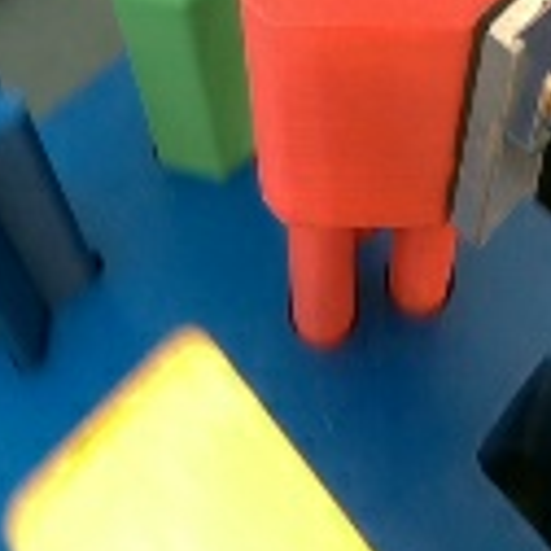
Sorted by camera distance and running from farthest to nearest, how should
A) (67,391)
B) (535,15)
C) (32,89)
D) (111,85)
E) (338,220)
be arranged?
(32,89)
(111,85)
(67,391)
(338,220)
(535,15)

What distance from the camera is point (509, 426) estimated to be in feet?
0.573

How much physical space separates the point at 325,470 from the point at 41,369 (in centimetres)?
7.9

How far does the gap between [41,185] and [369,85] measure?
0.306 ft

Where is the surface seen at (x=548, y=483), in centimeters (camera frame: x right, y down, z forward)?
(7.7, 4.4, 18.9)

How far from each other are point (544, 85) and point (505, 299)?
0.076m

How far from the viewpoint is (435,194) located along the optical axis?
131 millimetres

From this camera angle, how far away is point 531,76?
0.106 m

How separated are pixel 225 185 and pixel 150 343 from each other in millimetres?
44

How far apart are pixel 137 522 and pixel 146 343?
132 mm

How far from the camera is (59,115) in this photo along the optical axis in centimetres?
23.0

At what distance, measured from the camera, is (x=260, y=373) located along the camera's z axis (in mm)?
177

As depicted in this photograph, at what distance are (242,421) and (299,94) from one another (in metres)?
0.066

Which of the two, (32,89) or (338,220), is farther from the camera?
(32,89)

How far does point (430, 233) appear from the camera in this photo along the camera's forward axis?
0.159 metres

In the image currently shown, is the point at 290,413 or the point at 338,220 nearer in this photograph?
the point at 338,220

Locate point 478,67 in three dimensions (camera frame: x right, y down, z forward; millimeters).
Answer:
(33, -26, 109)

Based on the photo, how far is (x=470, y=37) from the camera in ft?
0.351

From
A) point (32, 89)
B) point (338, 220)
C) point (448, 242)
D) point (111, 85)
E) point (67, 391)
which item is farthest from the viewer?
point (32, 89)

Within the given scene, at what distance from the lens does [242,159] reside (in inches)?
8.29

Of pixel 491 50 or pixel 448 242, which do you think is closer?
pixel 491 50

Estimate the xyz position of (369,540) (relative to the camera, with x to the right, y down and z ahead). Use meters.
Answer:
(0.021, 0.044, 0.154)

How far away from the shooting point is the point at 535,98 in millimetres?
108
